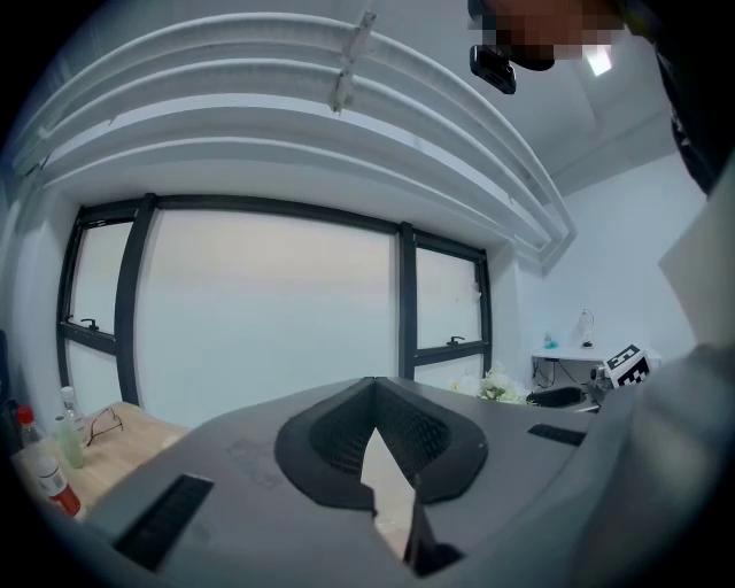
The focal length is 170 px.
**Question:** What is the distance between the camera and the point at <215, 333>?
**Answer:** Maybe 68 cm.

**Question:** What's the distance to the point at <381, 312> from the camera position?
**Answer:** It's 105 cm away.

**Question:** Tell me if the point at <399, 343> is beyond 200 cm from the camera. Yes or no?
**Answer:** no

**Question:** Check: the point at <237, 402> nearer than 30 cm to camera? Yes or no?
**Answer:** no

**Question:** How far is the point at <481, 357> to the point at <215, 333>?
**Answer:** Close to 192 cm.

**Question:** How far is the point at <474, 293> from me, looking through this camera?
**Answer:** The camera is 137 cm from the point at <474, 293>.

